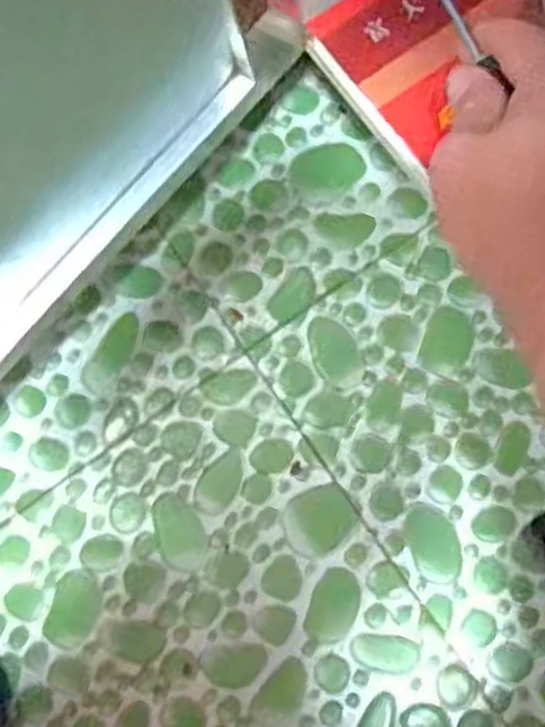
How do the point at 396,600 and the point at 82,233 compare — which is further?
the point at 396,600

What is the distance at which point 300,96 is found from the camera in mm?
611

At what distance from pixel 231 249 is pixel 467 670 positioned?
313mm

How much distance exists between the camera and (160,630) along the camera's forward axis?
56.1 cm

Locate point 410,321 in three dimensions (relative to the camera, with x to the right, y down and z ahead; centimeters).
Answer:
(9.3, -2.9, 57.7)

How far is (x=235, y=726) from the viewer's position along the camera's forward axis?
546mm

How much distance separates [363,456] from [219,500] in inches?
3.85

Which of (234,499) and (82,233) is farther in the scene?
(234,499)

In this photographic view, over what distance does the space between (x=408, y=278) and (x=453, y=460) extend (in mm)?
125

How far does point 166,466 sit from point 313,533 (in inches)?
4.19

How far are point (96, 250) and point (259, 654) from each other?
268mm

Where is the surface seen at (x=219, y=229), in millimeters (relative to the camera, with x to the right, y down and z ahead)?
(-37, -94, 604)

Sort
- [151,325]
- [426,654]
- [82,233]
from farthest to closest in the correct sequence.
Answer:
[151,325] → [426,654] → [82,233]

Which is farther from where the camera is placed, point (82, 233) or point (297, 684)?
point (297, 684)

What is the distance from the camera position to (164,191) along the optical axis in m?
0.487

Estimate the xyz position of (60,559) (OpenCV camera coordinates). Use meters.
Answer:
(-0.136, 0.126, 0.576)

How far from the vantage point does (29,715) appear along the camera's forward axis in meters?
0.560

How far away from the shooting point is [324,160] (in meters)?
0.607

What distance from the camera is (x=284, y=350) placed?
58.5cm

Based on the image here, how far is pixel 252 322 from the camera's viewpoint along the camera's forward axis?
591mm

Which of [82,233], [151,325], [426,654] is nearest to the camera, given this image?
[82,233]

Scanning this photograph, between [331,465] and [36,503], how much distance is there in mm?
195

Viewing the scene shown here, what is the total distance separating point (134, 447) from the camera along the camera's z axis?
1.919ft
